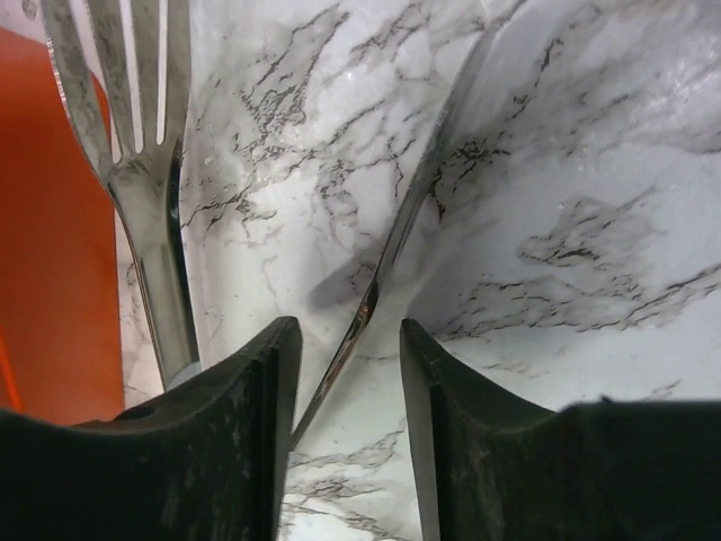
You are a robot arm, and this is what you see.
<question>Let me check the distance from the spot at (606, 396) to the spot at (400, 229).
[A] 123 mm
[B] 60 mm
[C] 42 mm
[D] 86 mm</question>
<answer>D</answer>
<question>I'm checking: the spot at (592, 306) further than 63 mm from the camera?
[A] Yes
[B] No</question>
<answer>A</answer>
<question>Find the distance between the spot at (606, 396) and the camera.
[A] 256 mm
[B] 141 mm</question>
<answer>B</answer>
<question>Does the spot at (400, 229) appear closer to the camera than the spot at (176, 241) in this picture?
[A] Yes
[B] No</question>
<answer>A</answer>
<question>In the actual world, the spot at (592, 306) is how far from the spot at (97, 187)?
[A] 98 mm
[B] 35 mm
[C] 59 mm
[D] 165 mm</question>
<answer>D</answer>
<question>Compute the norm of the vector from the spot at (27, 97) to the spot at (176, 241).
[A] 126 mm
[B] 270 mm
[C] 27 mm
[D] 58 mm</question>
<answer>D</answer>
